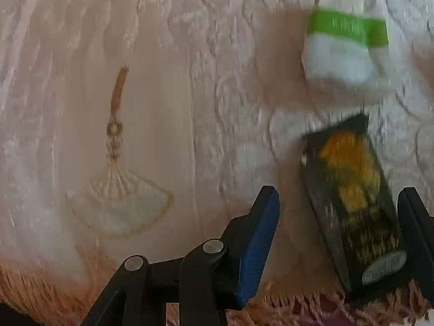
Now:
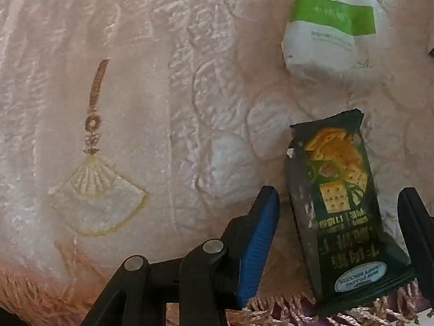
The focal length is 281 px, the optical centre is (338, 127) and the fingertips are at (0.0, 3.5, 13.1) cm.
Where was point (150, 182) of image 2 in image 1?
[174, 186]
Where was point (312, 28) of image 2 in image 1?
[329, 40]
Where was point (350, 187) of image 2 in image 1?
[366, 188]
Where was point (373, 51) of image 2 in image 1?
[386, 63]
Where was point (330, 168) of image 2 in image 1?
[345, 171]
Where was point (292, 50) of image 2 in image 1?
[311, 62]
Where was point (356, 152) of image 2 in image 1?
[367, 155]
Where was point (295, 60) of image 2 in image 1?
[314, 71]
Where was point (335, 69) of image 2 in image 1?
[351, 80]
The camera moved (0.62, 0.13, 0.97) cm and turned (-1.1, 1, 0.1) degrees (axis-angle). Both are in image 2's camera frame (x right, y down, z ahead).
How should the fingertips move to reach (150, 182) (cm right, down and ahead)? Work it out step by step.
Same point in image 1: (174, 186)
Lens distortion: too large to triangulate
Estimated depth ≈ 11.3 cm
Right of the camera ≈ -9.2 cm
Down from the camera ≈ 2.7 cm
Offset = (right, down, depth) - fingertips = (-9.2, 2.7, 11.3) - (0.0, 3.5, 13.1) = (-9.2, -0.8, -1.8) cm
Would closing now pinch that exact spot? no
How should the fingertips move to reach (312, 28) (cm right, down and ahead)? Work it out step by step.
Same point in image 1: (329, 40)
Lens distortion: too large to triangulate
Estimated depth ≈ 14.2 cm
Right of the camera ≈ -1.4 cm
Down from the camera ≈ -5.2 cm
Offset = (right, down, depth) - fingertips = (-1.4, -5.2, 14.2) - (0.0, 3.5, 13.1) = (-1.4, -8.7, 1.1) cm
Would closing now pinch that exact spot? no
